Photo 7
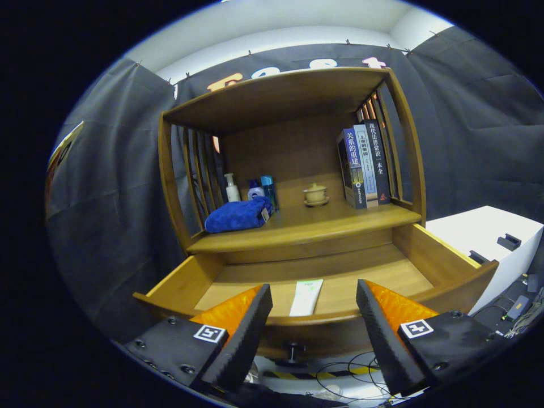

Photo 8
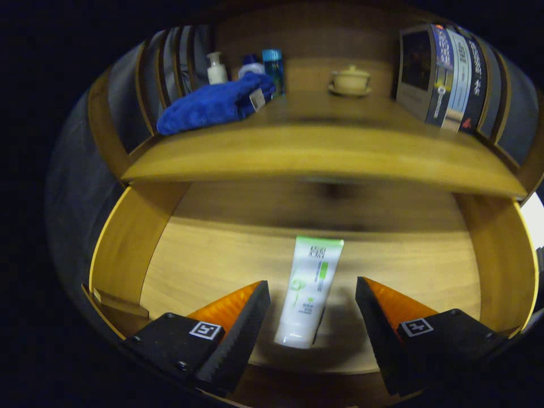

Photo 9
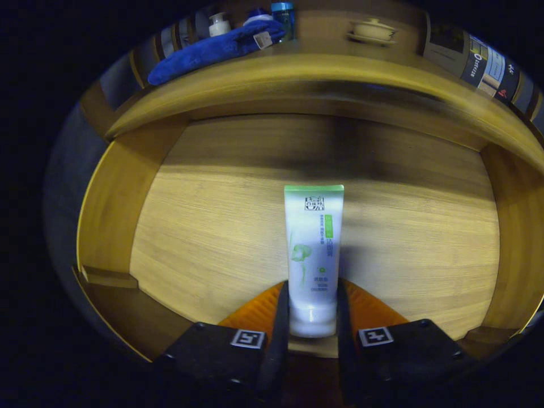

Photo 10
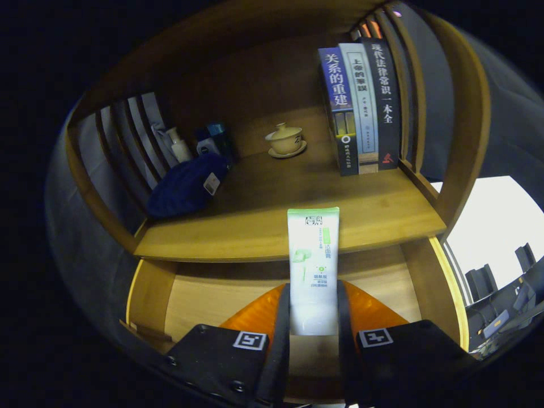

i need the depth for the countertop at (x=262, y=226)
233 mm
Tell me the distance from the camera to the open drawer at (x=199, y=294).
328 mm
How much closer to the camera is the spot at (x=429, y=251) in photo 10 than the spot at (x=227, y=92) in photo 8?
59 mm
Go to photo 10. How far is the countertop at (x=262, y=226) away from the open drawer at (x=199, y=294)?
252 mm
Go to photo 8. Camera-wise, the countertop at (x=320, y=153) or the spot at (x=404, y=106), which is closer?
The countertop at (x=320, y=153)
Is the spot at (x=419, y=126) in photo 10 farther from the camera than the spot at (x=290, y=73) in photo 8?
Nope
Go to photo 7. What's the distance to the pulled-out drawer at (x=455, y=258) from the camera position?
155 mm
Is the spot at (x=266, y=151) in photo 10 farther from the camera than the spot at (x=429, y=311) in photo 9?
Yep
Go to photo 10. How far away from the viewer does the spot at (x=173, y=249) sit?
258 mm
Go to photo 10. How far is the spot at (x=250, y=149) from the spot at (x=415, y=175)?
381 mm
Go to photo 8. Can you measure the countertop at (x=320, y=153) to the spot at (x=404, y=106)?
263 mm
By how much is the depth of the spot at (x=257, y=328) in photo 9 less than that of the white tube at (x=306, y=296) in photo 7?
252 mm
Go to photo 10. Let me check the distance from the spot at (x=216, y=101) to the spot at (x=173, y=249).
385 mm
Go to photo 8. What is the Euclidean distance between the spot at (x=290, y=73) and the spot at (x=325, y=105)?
187 mm
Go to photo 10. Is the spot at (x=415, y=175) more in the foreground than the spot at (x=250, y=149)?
Yep
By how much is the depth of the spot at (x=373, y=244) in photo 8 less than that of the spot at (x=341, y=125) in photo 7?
410 mm
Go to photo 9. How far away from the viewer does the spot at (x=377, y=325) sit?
65 mm
